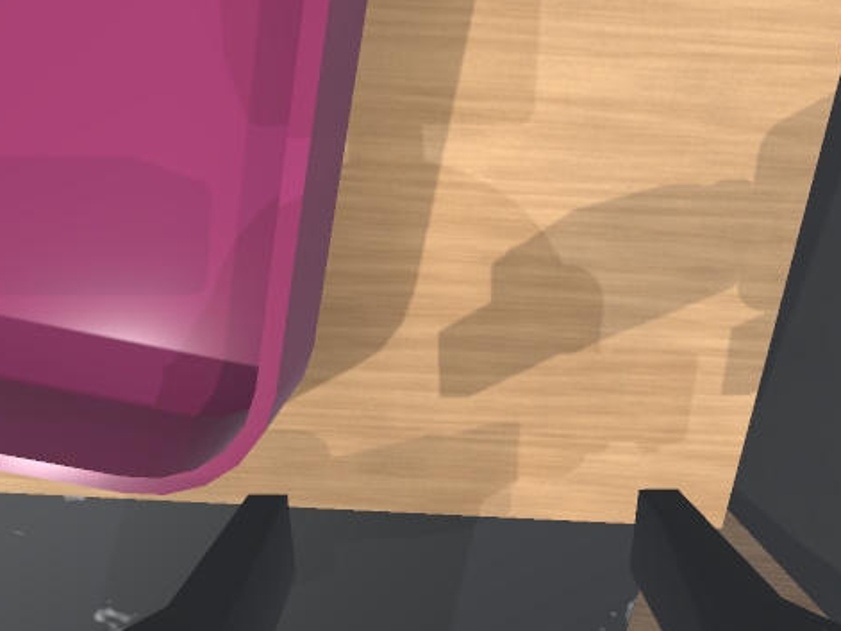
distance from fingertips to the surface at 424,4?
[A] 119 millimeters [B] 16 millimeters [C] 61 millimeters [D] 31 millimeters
A
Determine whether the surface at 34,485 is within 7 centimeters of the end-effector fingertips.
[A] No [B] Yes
A
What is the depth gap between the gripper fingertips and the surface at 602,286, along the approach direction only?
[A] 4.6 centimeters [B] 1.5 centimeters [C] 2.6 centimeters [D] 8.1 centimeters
A
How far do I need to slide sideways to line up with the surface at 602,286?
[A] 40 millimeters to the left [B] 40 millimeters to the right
B
